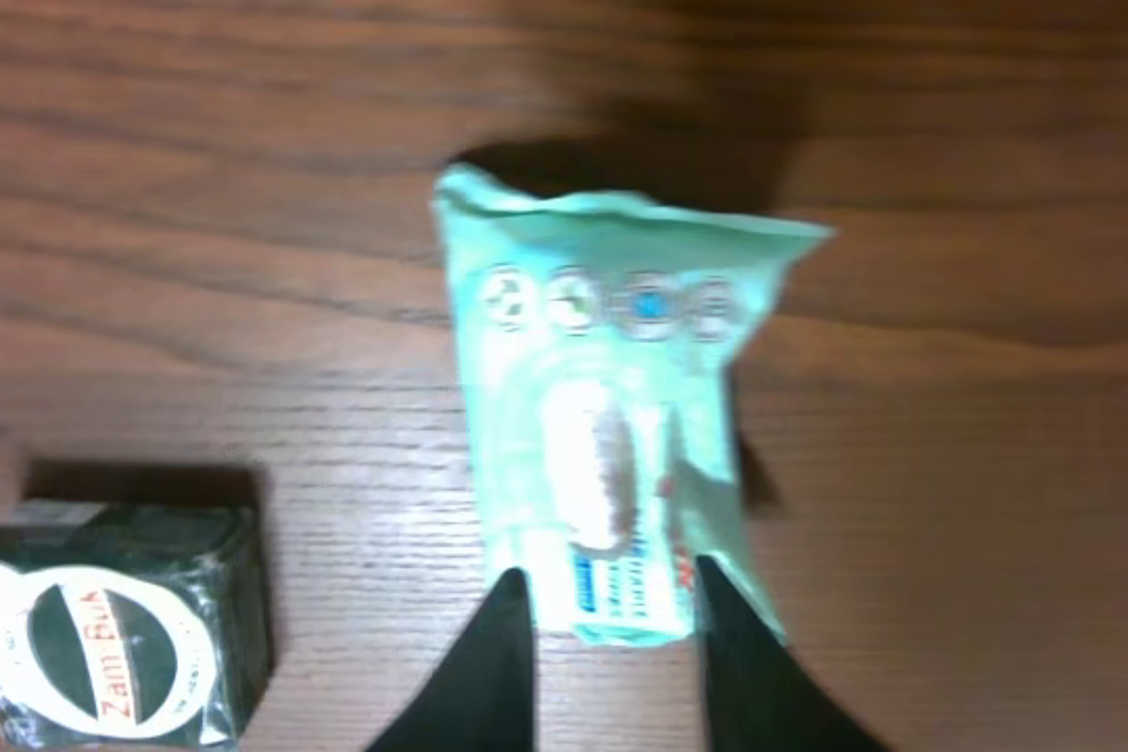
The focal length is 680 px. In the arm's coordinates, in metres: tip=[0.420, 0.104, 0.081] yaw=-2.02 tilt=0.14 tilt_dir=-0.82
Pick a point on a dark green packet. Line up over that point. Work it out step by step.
Dark green packet: at (113, 592)
Spot straight below the gripper: (577, 406)
Offset right in the image ≈ -0.115 m
Offset up in the image ≈ -0.039 m
Image right, in the arm's axes = (cos(yaw), sin(yaw)) = (cos(-2.02), sin(-2.02)) = (-0.434, -0.901)
Image up, in the arm's axes = (-sin(yaw), cos(yaw)) = (0.901, -0.434)
Move = offset right * image right + offset up * image up = -0.115 * (-0.434, -0.901) + (-0.039) * (0.901, -0.434) = (0.015, 0.121) m
New position = tip + move = (0.420, 0.104) + (0.015, 0.121) = (0.435, 0.225) m
Length of the move = sqrt(0.015^2 + 0.121^2) = 0.122 m
Lined up already (within 0.02 m)? 0.122 >= 0.02, so no
